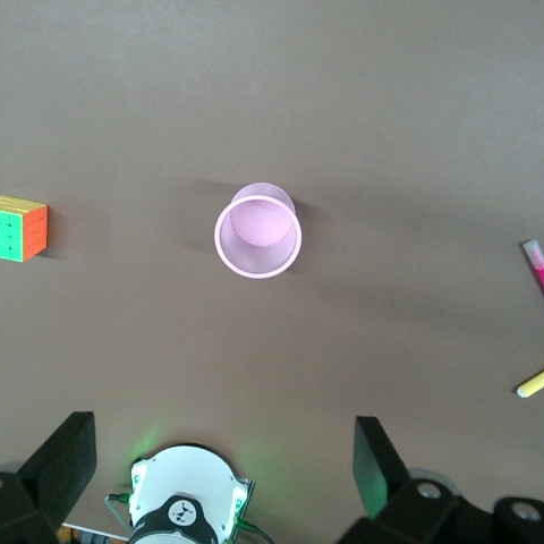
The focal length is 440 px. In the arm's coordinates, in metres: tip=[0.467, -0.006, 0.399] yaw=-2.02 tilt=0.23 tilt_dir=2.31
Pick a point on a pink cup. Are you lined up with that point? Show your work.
Pink cup: at (257, 235)
Spot straight below the gripper: (271, 231)
Error right in the picture ≈ -0.017 m
Error up in the picture ≈ -0.006 m
Picture right, in the arm's axes = (cos(yaw), sin(yaw)) = (cos(-2.02), sin(-2.02)) = (-0.434, -0.901)
Picture up, in the arm's axes = (-sin(yaw), cos(yaw)) = (0.901, -0.434)
Move = error right × picture right + error up × picture up = -0.017 × (-0.434, -0.901) + (-0.006) × (0.901, -0.434) = (0.002, 0.018) m
Target = tip + move = (0.467, -0.006) + (0.002, 0.018) = (0.469, 0.012) m
Distance to move = √(0.002² + 0.018²) = 0.018 m
Lined up (within 0.02 m)? 0.018 < 0.02, so yes
